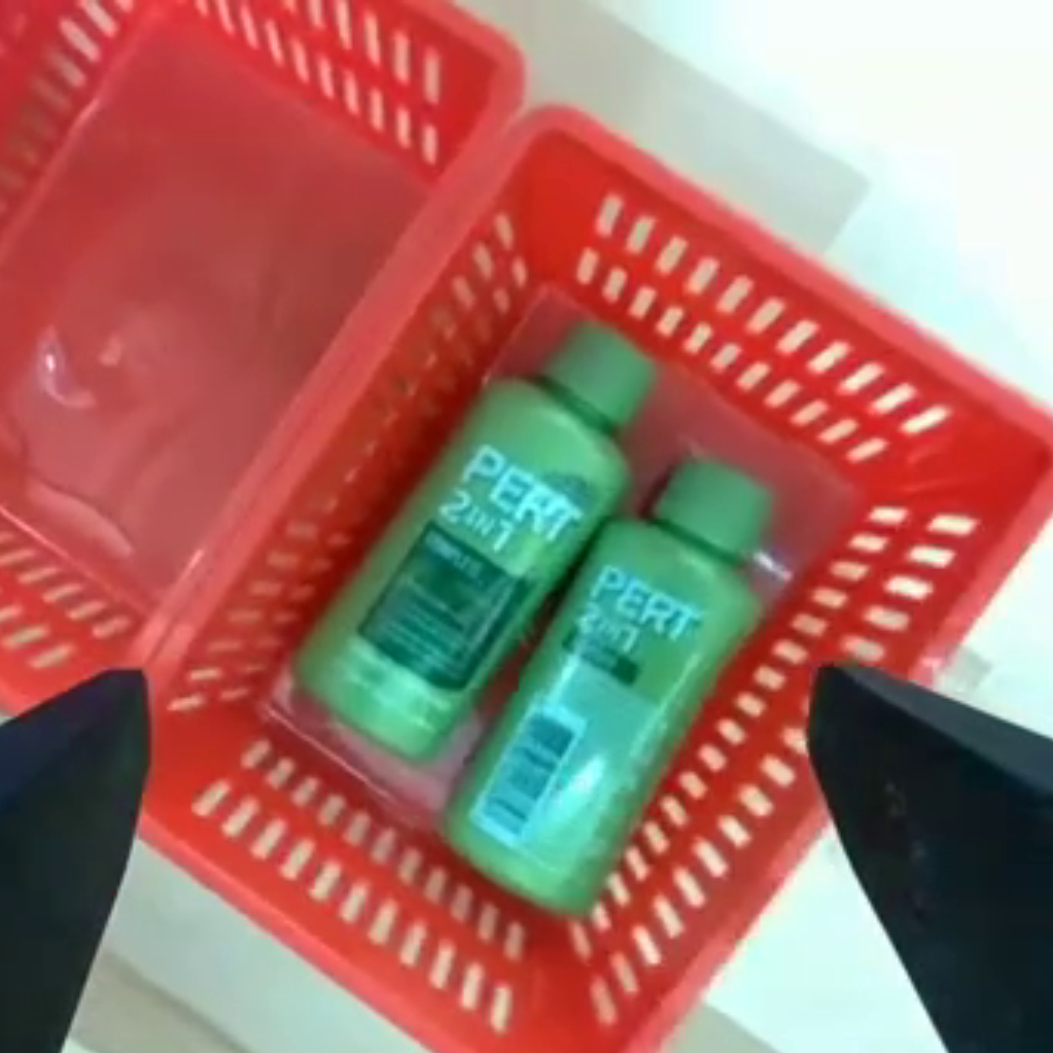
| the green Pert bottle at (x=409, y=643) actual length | 4 inches. |
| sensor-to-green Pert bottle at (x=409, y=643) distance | 8 inches. |
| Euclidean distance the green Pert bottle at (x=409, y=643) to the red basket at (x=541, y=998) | 3 inches. |
